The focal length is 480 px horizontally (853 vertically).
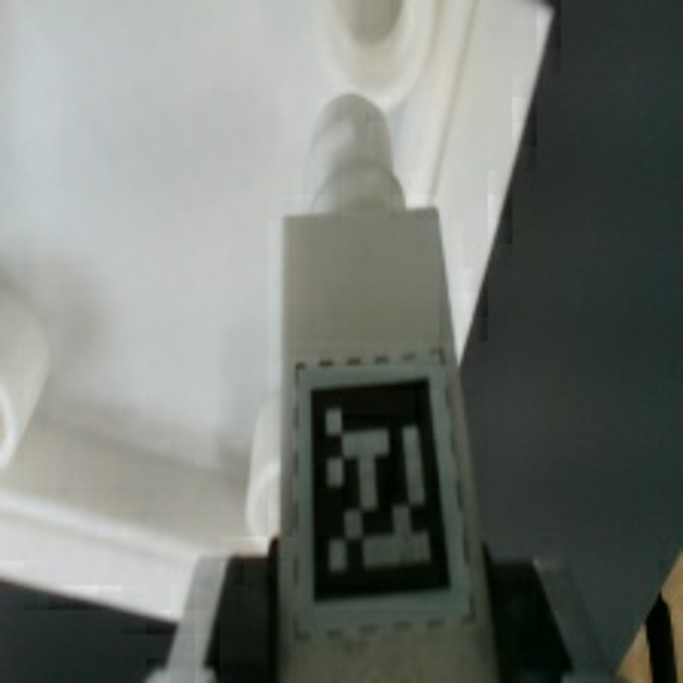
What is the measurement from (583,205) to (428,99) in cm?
7.8

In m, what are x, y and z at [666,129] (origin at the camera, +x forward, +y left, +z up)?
(0.175, -0.116, 0.042)

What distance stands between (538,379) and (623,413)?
0.043 m

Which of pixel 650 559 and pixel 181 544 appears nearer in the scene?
pixel 181 544

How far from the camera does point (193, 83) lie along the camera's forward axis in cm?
16.0

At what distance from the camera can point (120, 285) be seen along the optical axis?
0.597 feet

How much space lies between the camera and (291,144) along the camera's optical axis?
16.8 centimetres

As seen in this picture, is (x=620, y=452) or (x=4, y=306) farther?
(x=620, y=452)

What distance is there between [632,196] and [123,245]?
7.49 inches

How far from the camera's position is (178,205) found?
17.3 cm

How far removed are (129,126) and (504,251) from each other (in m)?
0.139

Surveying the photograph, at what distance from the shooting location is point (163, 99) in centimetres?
16.1

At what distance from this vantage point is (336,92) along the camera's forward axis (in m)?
0.163

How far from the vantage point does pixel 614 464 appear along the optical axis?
227 mm

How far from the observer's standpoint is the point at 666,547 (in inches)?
9.72

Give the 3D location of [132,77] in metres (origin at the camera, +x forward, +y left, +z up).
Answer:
(0.158, 0.070, 0.048)

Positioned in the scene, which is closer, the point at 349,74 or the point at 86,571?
the point at 349,74

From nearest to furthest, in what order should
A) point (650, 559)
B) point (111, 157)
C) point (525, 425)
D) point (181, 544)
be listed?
point (111, 157) < point (181, 544) < point (525, 425) < point (650, 559)

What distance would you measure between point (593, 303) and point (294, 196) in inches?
4.88

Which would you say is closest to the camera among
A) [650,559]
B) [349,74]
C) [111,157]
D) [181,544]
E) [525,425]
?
[349,74]

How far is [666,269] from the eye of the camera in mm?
194

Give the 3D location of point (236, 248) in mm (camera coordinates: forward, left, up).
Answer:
(180, 41, 18)

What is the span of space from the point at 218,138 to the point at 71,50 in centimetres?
4.7
